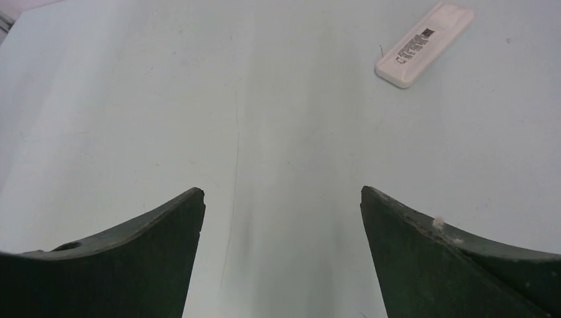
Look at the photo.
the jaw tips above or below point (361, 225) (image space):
above
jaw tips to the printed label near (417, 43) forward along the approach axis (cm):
25
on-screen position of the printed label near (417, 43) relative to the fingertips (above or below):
above
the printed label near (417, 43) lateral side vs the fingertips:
right
